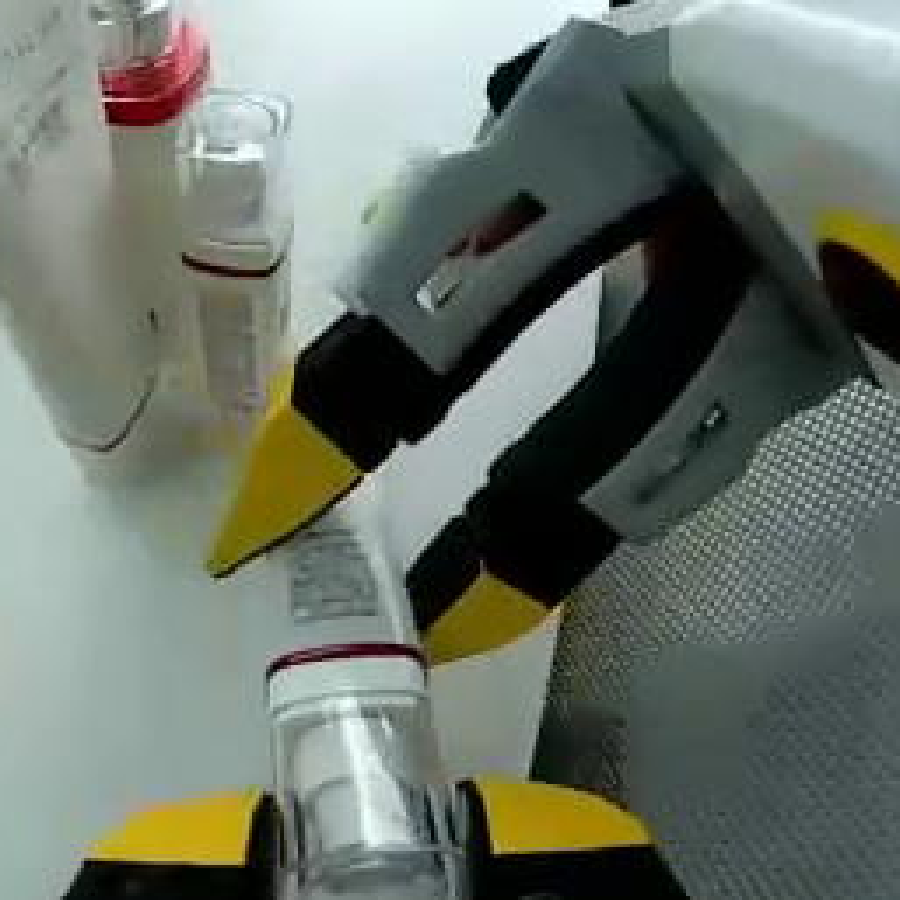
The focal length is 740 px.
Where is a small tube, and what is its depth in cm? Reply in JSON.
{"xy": [362, 789], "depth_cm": 10.4}
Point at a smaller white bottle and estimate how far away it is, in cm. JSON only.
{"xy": [236, 222], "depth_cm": 18.1}
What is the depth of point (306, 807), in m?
0.103
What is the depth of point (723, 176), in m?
0.096
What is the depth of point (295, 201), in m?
0.322
